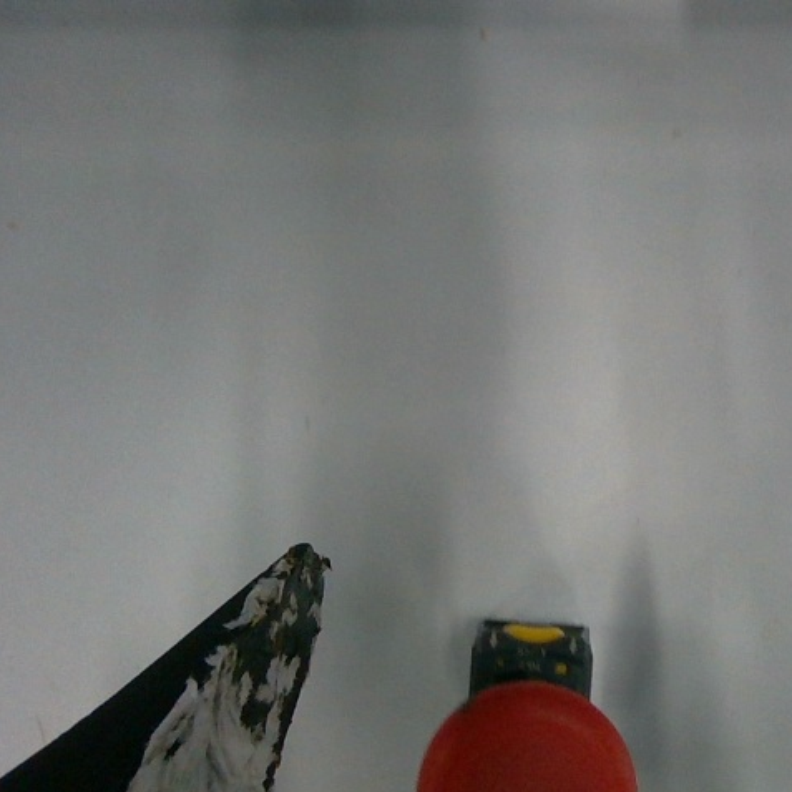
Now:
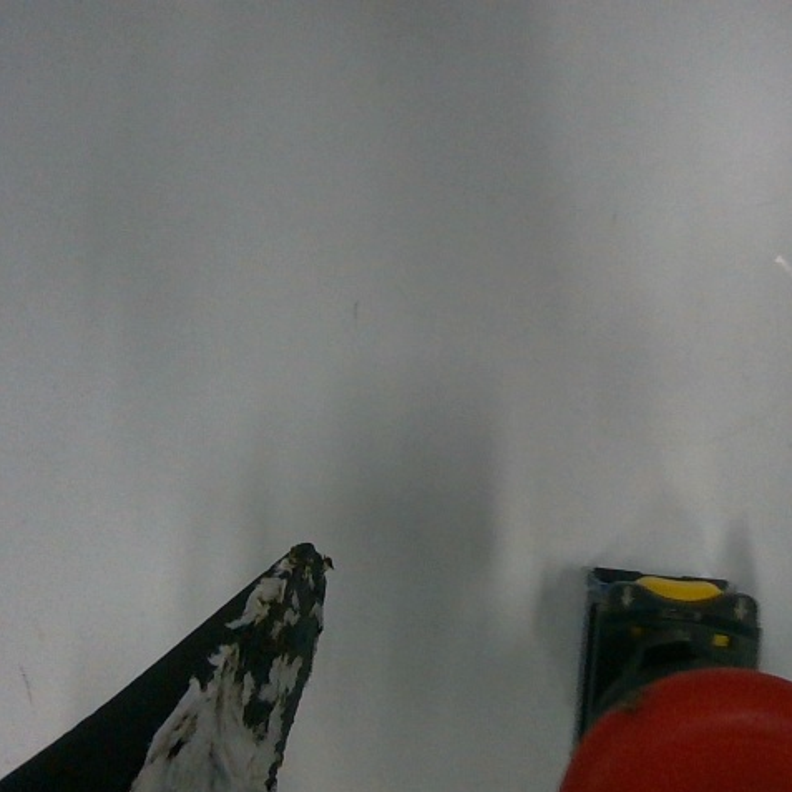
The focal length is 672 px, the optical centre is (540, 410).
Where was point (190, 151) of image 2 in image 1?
[111, 369]
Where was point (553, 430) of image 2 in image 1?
[383, 580]
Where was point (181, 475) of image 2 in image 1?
[98, 621]
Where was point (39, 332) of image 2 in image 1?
out of view
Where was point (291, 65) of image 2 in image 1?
[190, 303]
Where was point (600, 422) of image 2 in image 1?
[418, 573]
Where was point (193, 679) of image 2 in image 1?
on the gripper
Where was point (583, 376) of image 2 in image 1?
[406, 538]
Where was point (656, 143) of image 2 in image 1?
[462, 360]
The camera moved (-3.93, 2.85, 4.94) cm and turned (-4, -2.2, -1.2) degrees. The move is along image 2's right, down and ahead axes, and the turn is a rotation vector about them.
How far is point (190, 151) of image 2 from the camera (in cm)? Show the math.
In image 1: (111, 369)
Lens distortion: small
With the camera's turn undone = (111, 369) rotated by (4, 2.2, 1.2) degrees = (145, 315)
Disparity in y = 315 - 151 = 164 px
Pixels from centre = 315 - 410 = -95 px
Depth = (focal length * move down - pixels from centre * move ahead) / disparity = (672 * 2.85 - (-95) * 4.94) / 164 = (1915.2 - (-469.3)) / 164 = 2384.5 / 164 = 14.5 cm
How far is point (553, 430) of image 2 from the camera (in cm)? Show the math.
In image 1: (383, 580)
Lens distortion: small
With the camera's turn undone = (383, 580) rotated by (4, 2.2, 1.2) degrees = (409, 527)
Disparity in x = 409 - 553 = -144 px
Pixels from centre = 409 - 540 = -131 px
Depth = (focal length * move right - pixels from centre * move ahead) / disparity = (672 * (-3.93) - (-131) * 4.94) / (-144) = (-2640.96 - (-647.14)) / (-144) = -1993.82 / (-144) = 13.8 cm
